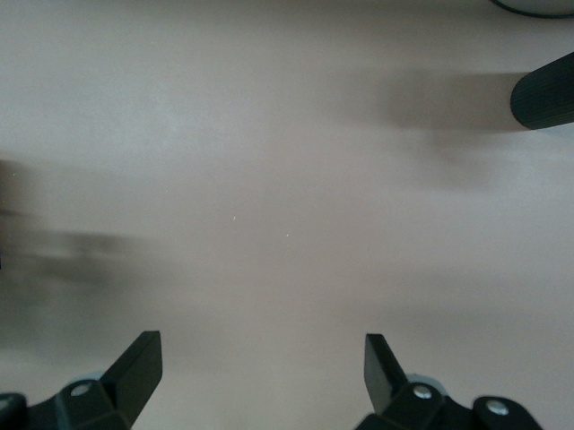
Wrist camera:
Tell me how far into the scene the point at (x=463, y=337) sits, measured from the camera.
around 627 mm

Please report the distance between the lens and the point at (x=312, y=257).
around 622 mm

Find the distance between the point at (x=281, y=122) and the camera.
around 598 mm

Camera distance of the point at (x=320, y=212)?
around 613 mm

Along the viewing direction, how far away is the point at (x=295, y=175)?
around 607 mm

